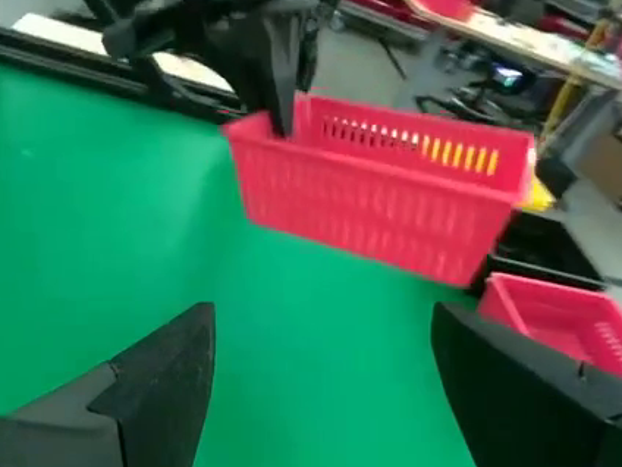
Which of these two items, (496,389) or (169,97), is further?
(169,97)

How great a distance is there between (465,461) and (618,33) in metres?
3.167

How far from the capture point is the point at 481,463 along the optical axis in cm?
8.7

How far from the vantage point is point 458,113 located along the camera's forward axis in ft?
10.663

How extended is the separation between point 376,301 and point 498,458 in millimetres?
381

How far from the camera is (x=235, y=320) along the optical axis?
38.1 cm

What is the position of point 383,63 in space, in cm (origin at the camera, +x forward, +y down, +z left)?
(368.5, -129.3, -54.6)

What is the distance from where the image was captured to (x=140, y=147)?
1.675 ft

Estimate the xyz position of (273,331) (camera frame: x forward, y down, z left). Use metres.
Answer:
(0.388, 0.080, 0.031)

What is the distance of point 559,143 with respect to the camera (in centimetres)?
306.8

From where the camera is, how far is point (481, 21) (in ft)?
7.798

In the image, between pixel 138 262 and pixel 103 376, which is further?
pixel 138 262

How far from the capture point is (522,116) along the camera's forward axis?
12.037 feet

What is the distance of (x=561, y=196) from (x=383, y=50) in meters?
1.912

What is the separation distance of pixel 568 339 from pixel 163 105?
53.3 centimetres

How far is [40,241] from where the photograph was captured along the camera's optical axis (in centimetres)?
36.5

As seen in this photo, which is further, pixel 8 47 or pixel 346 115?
pixel 8 47
